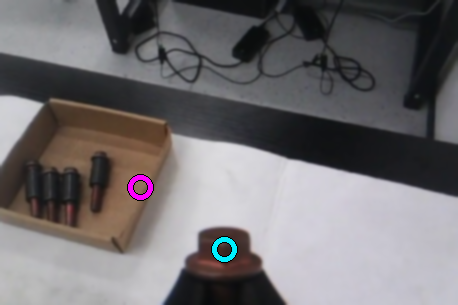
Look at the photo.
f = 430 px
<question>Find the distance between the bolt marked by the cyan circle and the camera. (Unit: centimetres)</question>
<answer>10.7</answer>
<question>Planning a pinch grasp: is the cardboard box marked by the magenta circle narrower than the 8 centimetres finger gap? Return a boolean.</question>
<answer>false</answer>
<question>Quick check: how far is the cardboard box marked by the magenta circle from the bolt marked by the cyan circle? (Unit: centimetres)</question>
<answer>40.5</answer>
